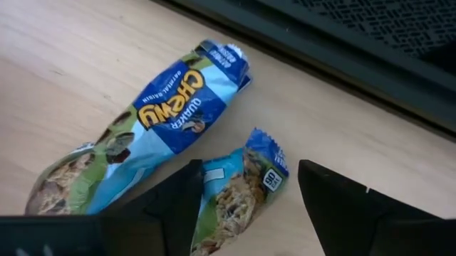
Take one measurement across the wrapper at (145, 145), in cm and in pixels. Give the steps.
Physical size ≈ 2.7 cm
Edges: (119, 115), (160, 163)
Apparent size = √((160 − 119)² + (163 − 115)²) = 63 px
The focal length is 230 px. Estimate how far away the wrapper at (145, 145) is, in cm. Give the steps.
Depth = focal length × physical size ÷ apparent size = 230 × 2.7 ÷ 63 = 9.9 cm
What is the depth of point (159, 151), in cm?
9.2
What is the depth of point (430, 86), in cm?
10.1
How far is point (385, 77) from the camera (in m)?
0.101
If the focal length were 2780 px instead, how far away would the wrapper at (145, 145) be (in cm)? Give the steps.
Depth = focal length × physical size ÷ apparent size = 2780 × 2.7 ÷ 63 = 119.1 cm
